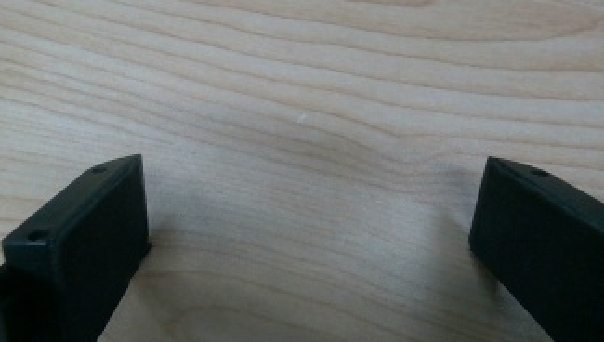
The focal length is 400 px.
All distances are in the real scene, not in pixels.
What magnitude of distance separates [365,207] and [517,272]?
37mm

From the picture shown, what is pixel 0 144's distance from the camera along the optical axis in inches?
4.23

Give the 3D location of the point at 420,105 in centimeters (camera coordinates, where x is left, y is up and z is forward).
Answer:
(-3.5, 2.0, 12.2)

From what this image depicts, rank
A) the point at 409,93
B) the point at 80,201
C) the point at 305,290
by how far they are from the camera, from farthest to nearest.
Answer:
the point at 409,93, the point at 305,290, the point at 80,201

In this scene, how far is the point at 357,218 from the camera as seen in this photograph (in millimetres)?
105

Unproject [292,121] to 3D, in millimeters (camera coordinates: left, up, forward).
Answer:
(3, 14, 117)

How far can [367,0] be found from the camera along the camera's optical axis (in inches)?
5.53

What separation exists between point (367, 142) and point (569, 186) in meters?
0.05

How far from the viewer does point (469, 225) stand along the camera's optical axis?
10.7cm

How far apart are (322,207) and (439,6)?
0.281ft

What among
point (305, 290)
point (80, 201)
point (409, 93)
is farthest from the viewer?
point (409, 93)

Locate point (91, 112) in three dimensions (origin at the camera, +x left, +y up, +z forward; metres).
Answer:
(0.062, 0.017, 0.114)

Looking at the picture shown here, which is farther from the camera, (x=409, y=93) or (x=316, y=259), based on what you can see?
(x=409, y=93)

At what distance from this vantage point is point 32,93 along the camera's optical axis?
0.378 feet

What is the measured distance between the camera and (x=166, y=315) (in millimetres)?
92

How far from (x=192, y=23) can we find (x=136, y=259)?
0.08 metres

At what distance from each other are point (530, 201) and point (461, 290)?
0.106 feet

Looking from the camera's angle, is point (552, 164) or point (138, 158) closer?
point (138, 158)

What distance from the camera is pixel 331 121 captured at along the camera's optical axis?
117mm

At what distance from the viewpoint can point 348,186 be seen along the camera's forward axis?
109 millimetres

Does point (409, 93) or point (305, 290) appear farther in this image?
point (409, 93)

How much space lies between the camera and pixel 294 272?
98 millimetres

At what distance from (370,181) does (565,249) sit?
1.90 inches
